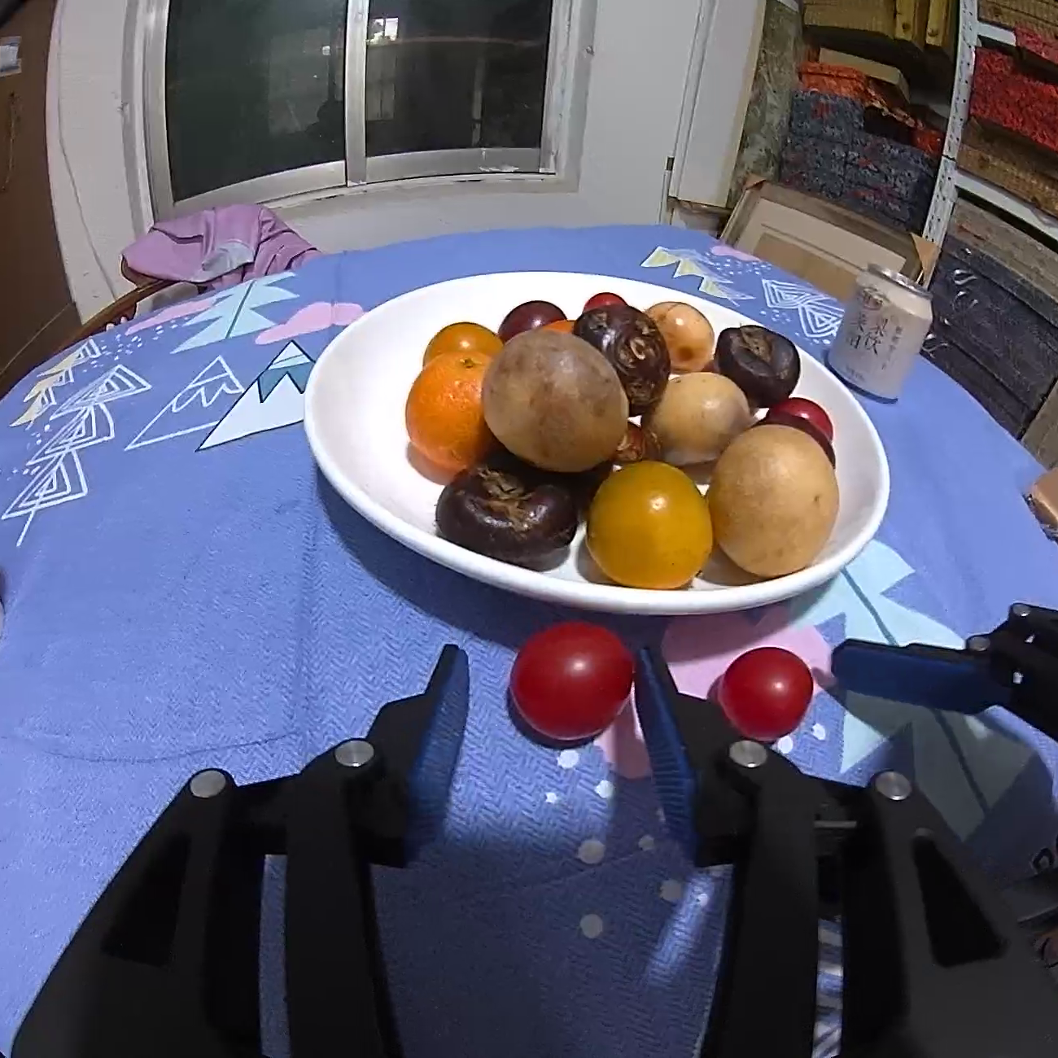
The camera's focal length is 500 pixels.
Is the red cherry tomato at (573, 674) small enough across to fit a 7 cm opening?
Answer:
Yep.
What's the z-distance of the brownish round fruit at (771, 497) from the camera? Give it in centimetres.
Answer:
12.7
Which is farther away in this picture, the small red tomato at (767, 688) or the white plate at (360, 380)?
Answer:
white plate
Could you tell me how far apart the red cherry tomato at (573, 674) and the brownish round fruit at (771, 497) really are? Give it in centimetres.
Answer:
7.1
